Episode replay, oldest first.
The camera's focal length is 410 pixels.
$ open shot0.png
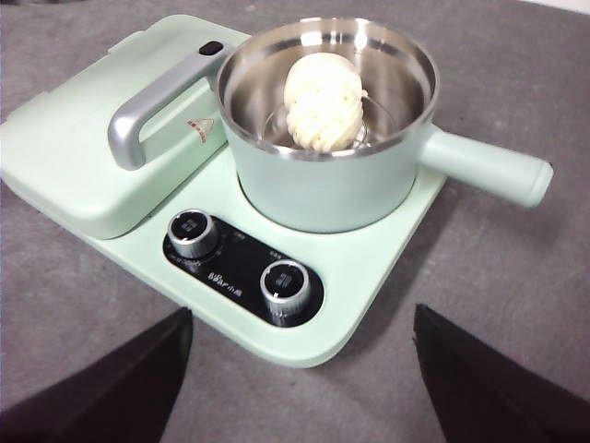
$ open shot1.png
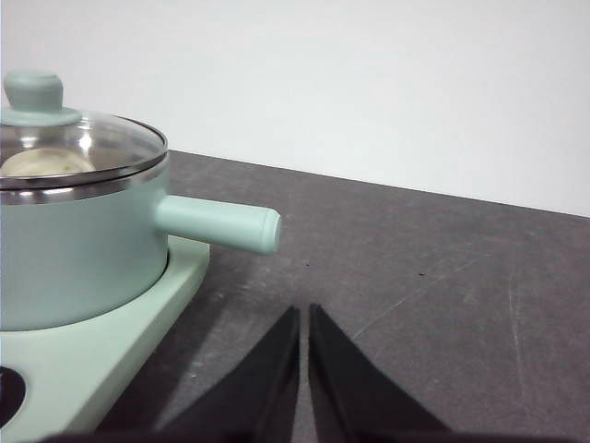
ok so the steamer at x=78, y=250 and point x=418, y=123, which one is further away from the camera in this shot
Point x=418, y=123.
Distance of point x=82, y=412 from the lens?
205 mm.
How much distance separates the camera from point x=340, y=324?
373 mm.
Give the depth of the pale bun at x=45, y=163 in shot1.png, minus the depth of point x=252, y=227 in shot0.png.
-57 mm.
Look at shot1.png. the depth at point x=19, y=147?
260 mm.
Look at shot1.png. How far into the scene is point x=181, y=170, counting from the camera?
685 mm.
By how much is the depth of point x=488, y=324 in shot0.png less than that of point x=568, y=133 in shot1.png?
312 mm.
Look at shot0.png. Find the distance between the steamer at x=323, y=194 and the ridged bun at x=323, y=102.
69 mm.
